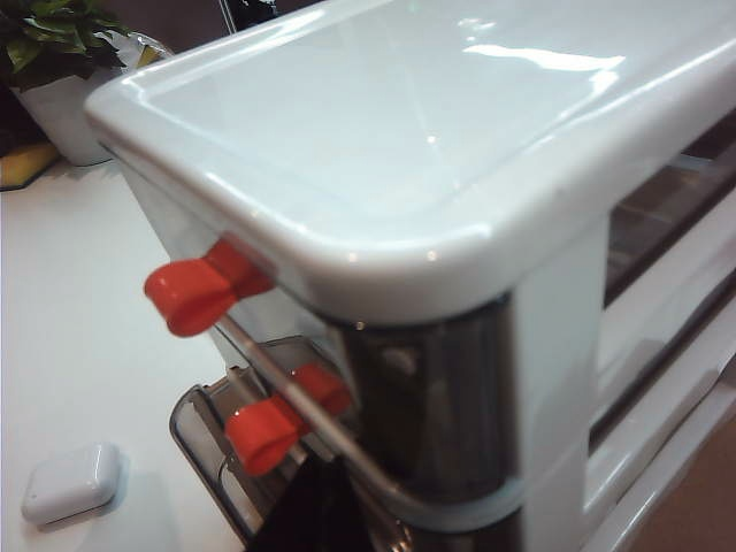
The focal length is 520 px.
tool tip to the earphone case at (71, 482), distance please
30.5 centimeters, roughly.
